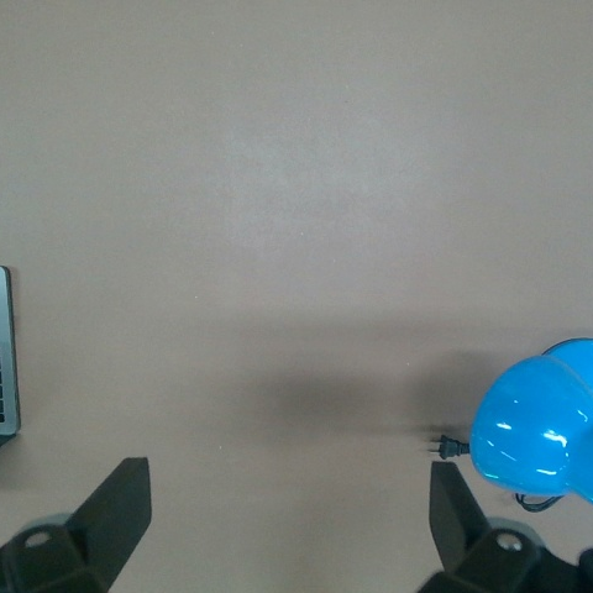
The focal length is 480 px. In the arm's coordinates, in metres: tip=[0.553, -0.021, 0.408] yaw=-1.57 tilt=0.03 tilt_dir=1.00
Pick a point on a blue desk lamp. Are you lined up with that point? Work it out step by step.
Blue desk lamp: at (584, 437)
Going straight down, the gripper lands at: (324, 313)
Offset right in the picture ≈ 0.187 m
Offset up in the picture ≈ -0.055 m
Picture right, in the arm's axes = (cos(yaw), sin(yaw)) = (cos(-1.57), sin(-1.57)) = (0.001, -1.000)
Picture up, in the arm's axes = (-sin(yaw), cos(yaw)) = (1.000, 0.001)
Move = offset right × picture right + offset up × picture up = 0.187 × (0.001, -1.000) + (-0.055) × (1.000, 0.001) = (-0.055, -0.187) m
Target = tip + move = (0.553, -0.021) + (-0.055, -0.187) = (0.498, -0.208) m
Length of the move = √((-0.055)² + (-0.187)²) = 0.195 m
Lined up (within 0.02 m)? 0.195 ≥ 0.02, so no
